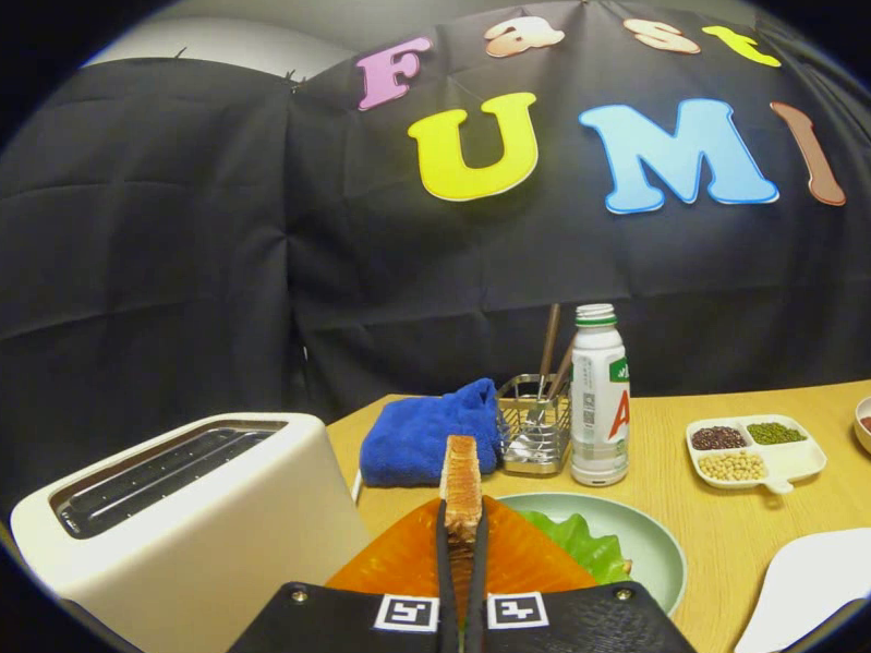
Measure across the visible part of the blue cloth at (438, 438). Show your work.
Actual size ≈ 17.4 cm
Edge pixels: (360, 459), (505, 421)
Size in the image = √((505 − 360)² + (459 − 421)²) = 150 px
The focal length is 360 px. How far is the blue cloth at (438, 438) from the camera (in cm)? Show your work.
Depth = focal length × actual size ÷ size in the image = 360 × 17.4 ÷ 150 = 41.8 cm
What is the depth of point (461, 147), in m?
0.70
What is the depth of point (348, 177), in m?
0.83
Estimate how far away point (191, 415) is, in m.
0.69
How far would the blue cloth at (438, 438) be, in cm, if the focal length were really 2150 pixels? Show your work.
Depth = focal length × actual size ÷ size in the image = 2150 × 17.4 ÷ 150 = 249.4 cm
